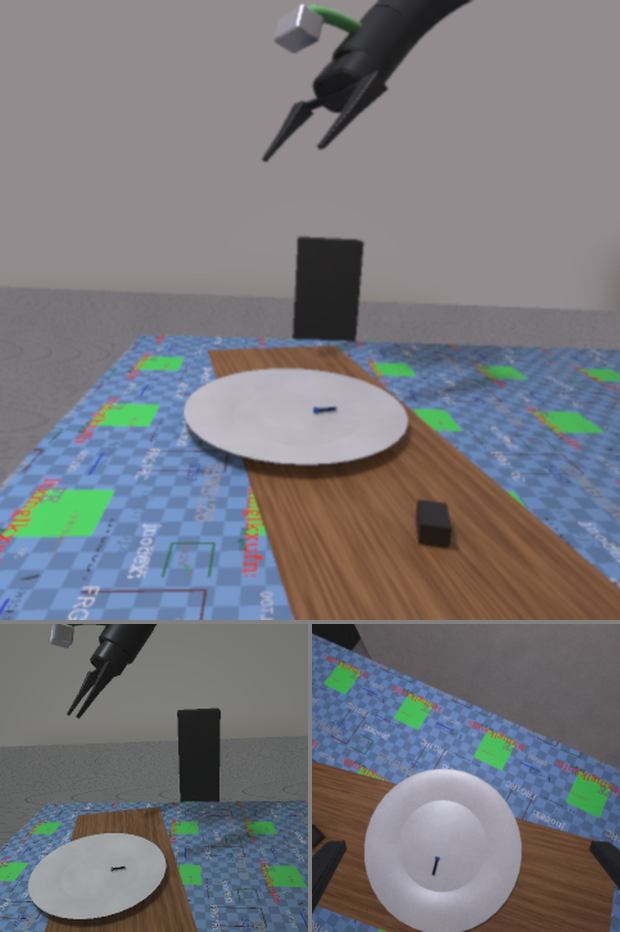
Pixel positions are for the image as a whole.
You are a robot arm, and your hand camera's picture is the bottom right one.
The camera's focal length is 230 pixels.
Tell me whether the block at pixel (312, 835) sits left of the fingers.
yes

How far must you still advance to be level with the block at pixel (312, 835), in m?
0.217 meters

